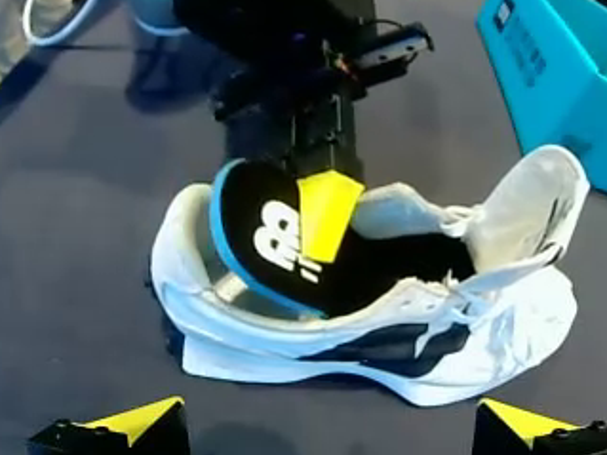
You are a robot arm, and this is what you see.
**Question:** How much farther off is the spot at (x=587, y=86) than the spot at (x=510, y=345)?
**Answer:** roughly 7.7cm

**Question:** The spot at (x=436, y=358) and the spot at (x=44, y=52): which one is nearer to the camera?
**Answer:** the spot at (x=436, y=358)

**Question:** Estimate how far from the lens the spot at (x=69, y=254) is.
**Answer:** roughly 27.3cm

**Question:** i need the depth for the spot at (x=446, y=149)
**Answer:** roughly 38.4cm

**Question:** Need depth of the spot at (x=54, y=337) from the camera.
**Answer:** roughly 23.7cm

